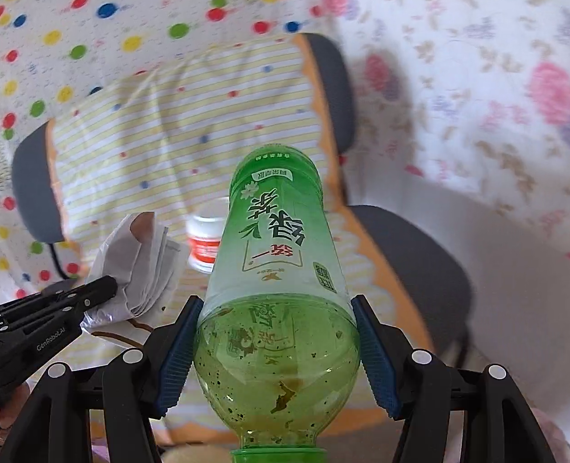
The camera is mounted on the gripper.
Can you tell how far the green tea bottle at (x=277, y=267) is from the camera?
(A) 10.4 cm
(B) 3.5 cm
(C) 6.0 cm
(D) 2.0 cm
(A) 10.4 cm
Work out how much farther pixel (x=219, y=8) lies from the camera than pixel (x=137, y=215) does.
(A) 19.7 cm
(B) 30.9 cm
(B) 30.9 cm
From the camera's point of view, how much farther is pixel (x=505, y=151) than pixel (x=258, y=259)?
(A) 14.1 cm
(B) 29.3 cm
(B) 29.3 cm
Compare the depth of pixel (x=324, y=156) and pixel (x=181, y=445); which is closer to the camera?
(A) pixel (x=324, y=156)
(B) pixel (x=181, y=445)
(B) pixel (x=181, y=445)
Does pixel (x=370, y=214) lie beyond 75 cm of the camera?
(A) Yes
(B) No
(B) No
